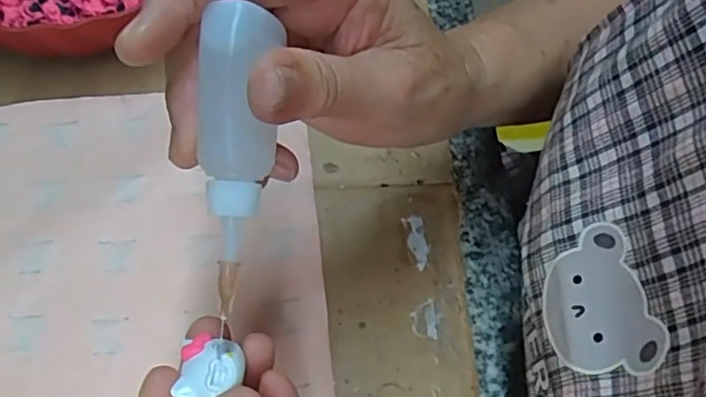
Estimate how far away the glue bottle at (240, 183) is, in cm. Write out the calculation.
Endpoints: (242, 0), (225, 333)
Actual size ~ 10.1 cm
Apparent size = sqrt((242 - 225)**2 + (333 - 0)**2) = 333 px
Focal length ~ 610 px
Depth = focal length * actual size / apparent size = 610 * 10.1 / 333 = 18.5 cm
